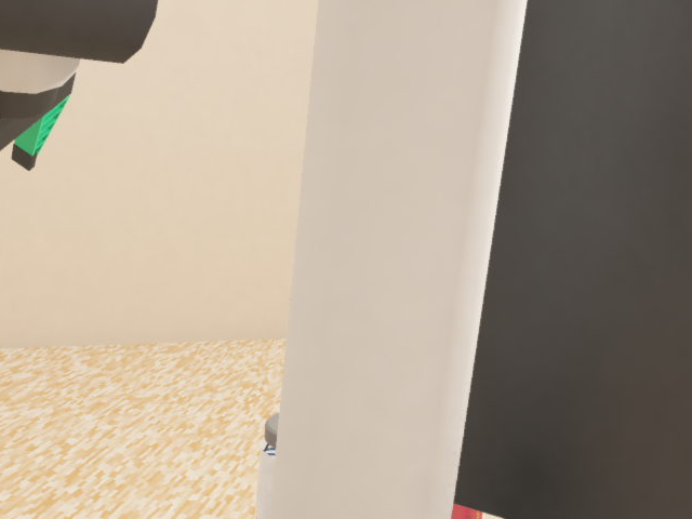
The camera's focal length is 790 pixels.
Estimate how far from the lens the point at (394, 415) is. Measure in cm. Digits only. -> 30.3
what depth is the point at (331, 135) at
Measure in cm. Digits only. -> 29.2
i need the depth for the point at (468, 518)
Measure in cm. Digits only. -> 71.4
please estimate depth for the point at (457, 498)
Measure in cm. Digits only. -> 57.2
